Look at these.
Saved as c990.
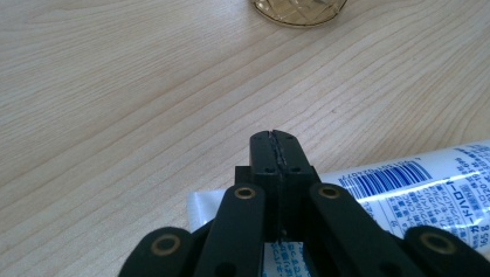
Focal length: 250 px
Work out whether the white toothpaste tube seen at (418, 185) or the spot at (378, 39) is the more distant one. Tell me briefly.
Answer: Probably the spot at (378, 39).
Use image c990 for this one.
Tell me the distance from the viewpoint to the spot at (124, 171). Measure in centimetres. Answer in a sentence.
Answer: I'd say 12.7 cm.
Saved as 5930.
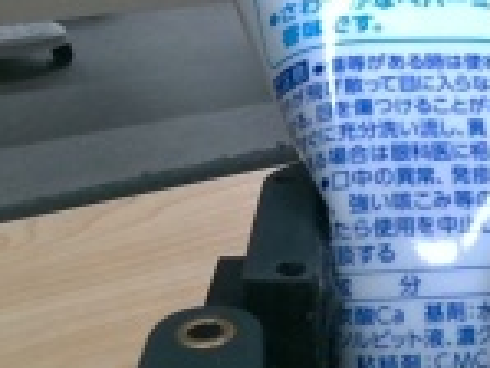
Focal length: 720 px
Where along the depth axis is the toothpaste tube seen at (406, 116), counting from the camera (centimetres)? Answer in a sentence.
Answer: That's 8.7 cm.
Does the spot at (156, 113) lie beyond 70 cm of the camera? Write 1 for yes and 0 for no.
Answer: 1
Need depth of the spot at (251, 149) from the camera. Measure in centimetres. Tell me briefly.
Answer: Roughly 150.5 cm.
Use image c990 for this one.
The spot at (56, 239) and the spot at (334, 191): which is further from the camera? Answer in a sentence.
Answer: The spot at (56, 239) is deeper.
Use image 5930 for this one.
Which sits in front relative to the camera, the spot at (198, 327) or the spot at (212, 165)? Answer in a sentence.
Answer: That's the spot at (198, 327).
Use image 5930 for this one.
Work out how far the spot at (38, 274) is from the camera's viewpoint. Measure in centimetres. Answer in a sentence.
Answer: I'd say 37.6 cm.
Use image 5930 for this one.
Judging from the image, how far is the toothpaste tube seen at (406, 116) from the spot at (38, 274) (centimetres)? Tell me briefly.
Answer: Looks like 31.9 cm.
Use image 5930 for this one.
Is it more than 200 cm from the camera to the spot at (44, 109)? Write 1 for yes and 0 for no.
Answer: 0
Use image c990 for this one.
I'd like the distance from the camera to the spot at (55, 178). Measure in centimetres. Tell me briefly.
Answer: Roughly 12.5 cm.
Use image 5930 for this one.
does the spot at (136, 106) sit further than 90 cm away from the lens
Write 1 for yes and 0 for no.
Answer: 1
